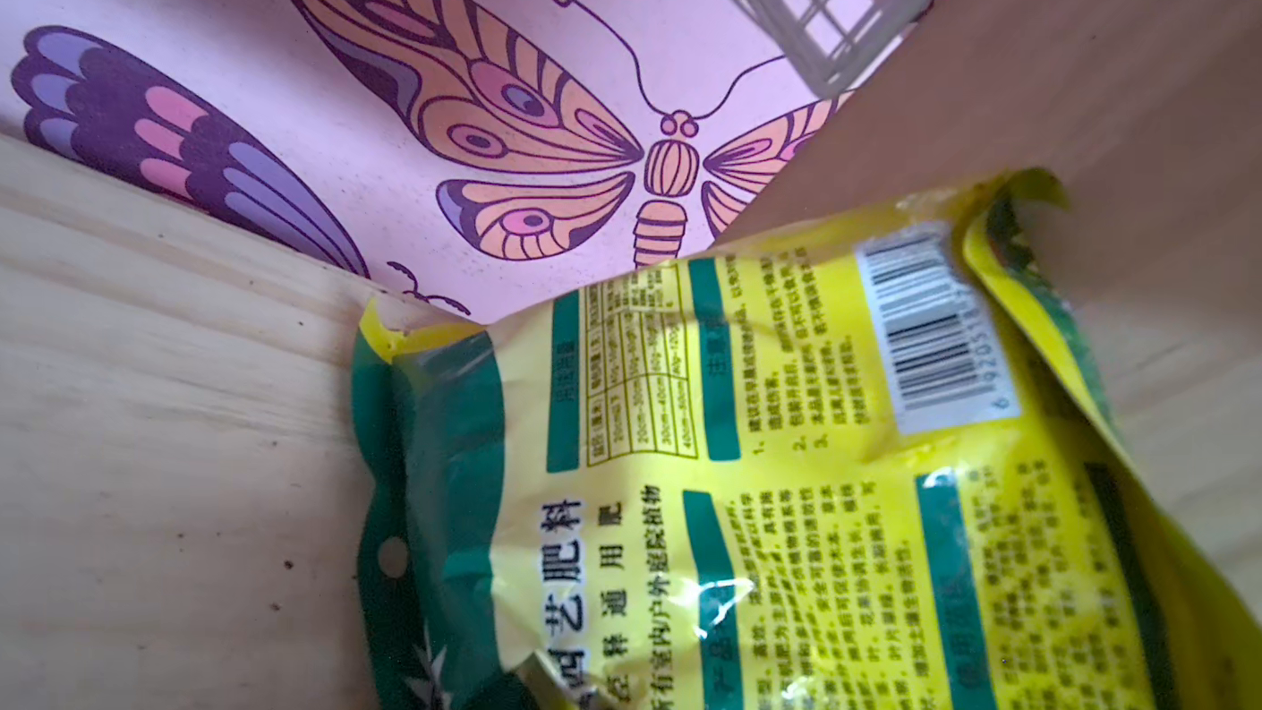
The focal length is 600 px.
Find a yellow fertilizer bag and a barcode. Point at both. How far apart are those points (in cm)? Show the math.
Yellow fertilizer bag: pixel (764, 503), depth ≈ 10.0 cm
Barcode: pixel (949, 376), depth ≈ 9.8 cm
Gap across the image ≈ 3.6 cm
Depth gap = 10.0 - 9.8 = 0.2 cm
Straight-line distance = √(gap across the image² + depth gap²) = √(3.6² + 0.2²) = 3.6 cm
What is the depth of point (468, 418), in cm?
11.8
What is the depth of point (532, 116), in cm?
29.7
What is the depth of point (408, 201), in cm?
31.2
